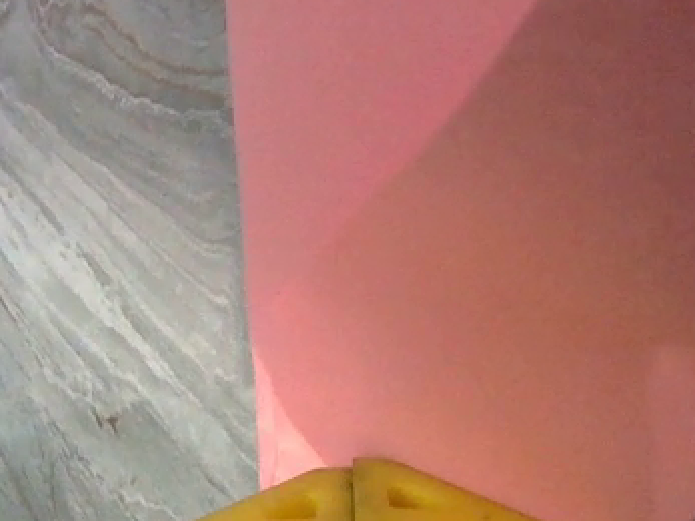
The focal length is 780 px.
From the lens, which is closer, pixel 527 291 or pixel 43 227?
pixel 527 291

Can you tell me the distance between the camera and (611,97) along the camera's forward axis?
0.062 m

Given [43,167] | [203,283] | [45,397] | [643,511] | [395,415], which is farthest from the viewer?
[45,397]

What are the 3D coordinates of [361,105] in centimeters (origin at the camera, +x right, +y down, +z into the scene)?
(0.2, -1.7, 8.4)

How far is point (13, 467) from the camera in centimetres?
22.2

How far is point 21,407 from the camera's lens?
20.5 centimetres

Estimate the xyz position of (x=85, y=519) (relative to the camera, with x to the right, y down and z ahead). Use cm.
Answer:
(-6.1, 6.0, 18.5)

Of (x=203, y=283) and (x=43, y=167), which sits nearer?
(x=203, y=283)

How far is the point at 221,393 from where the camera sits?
12.2 cm

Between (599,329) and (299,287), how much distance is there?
0.042 metres

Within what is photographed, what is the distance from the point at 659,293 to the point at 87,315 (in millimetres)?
121

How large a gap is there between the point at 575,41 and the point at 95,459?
144 mm

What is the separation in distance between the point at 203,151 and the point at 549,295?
0.189ft

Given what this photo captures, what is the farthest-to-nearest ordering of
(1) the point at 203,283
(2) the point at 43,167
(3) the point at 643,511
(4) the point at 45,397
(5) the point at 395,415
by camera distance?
(4) the point at 45,397, (2) the point at 43,167, (1) the point at 203,283, (5) the point at 395,415, (3) the point at 643,511

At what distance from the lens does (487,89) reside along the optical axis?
7.2cm

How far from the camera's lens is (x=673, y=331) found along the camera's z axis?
6.4cm

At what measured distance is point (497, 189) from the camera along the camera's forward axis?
0.241 ft

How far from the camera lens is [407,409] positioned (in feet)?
0.295

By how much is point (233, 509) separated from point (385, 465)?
0.018 metres

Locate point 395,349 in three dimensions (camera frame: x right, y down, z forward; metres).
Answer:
(0.005, 0.010, 0.089)

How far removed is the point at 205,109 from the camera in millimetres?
108

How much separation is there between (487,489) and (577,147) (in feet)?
0.125
